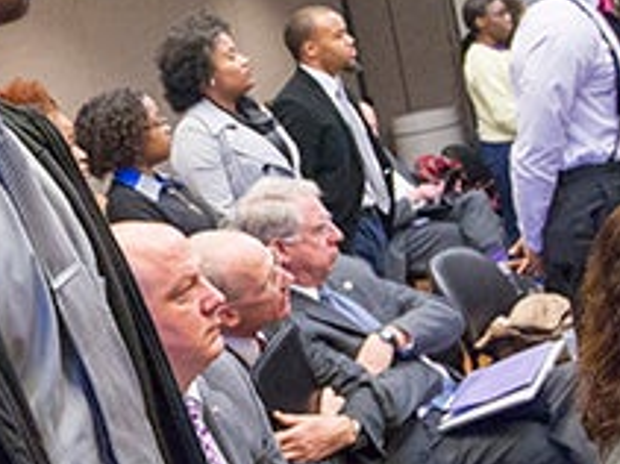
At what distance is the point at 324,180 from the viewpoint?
2.75 m

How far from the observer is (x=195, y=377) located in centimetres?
159

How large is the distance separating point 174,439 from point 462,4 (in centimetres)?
288

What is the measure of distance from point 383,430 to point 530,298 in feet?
2.94

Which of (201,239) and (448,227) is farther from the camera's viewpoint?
(448,227)

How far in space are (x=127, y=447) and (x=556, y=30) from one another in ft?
7.35

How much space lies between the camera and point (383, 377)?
2341 mm

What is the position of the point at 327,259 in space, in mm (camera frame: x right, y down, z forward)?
(31, 60, 2532)

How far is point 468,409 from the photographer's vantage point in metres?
2.39

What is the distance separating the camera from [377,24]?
2901 millimetres

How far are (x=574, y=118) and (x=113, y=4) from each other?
1.19 m

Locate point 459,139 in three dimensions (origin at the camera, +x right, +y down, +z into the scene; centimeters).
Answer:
(42, -27, 358)

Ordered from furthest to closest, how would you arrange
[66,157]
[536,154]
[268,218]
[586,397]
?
1. [536,154]
2. [268,218]
3. [586,397]
4. [66,157]

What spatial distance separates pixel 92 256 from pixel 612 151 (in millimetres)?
2186

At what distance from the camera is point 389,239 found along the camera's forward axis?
3243 mm

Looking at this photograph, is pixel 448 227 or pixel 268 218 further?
pixel 448 227

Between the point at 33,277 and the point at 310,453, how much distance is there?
4.04 feet

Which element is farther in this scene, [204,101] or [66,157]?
[204,101]

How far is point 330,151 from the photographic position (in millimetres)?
2779

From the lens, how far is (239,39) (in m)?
2.50

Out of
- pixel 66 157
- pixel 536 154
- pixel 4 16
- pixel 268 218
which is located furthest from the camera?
pixel 536 154

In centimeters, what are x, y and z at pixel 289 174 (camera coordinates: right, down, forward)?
(-5, -13, 260)

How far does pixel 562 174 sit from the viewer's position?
9.78ft
